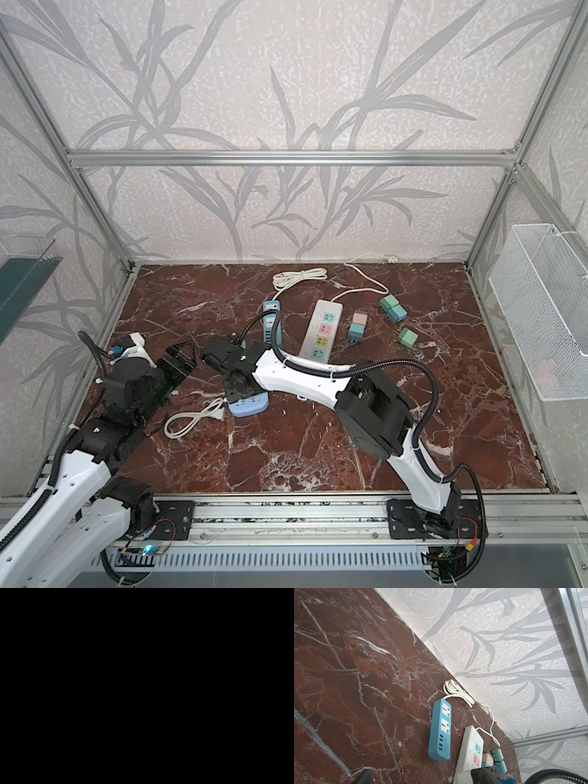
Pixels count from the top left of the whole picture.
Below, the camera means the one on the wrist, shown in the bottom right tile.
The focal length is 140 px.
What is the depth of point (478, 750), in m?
0.463
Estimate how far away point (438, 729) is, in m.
0.363
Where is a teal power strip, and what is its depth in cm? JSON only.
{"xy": [439, 731], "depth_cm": 36.0}
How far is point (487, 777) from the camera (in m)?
0.083
